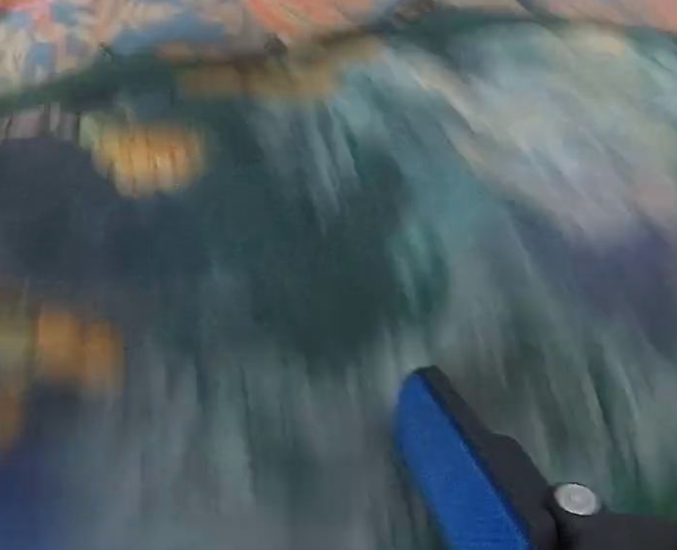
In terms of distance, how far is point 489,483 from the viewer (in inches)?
3.39

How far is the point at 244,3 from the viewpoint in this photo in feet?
0.799

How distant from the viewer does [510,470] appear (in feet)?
0.292

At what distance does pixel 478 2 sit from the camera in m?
0.281

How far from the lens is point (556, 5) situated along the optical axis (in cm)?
29.7

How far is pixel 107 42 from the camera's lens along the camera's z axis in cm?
21.3

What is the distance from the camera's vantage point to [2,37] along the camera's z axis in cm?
20.4

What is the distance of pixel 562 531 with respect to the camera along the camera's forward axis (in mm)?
76
